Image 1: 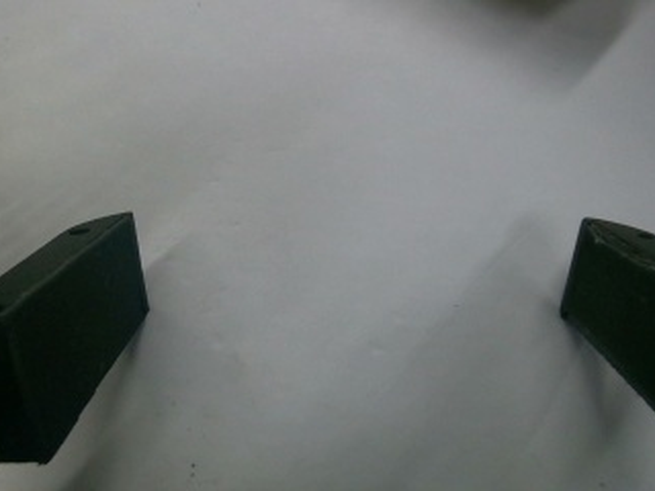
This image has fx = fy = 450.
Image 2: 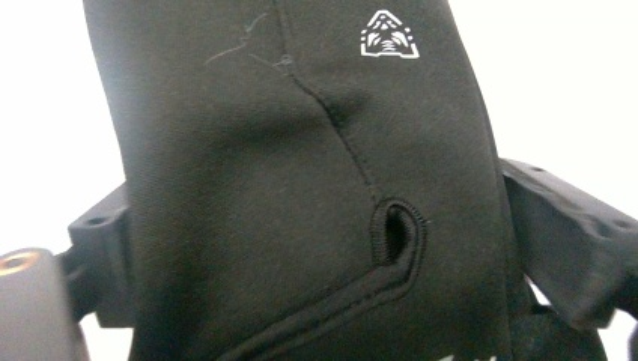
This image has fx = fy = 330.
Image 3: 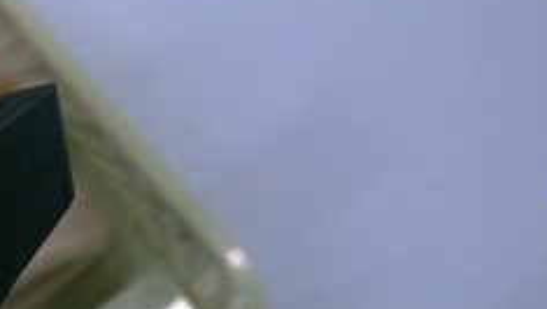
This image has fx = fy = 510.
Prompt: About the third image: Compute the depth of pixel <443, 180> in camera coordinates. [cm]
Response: 22.8

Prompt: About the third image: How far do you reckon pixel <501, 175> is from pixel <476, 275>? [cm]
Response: 5.1

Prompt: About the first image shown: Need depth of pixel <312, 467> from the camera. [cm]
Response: 8.4

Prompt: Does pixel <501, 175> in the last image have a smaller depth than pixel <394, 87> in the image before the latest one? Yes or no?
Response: No.

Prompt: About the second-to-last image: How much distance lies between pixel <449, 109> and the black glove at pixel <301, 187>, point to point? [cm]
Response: 3.8

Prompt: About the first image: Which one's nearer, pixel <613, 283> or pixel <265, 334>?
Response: pixel <613, 283>

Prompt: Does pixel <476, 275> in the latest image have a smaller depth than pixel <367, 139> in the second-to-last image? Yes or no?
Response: No.

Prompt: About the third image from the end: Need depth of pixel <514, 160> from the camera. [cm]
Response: 11.6

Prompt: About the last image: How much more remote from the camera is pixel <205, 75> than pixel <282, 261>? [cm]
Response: 4.1

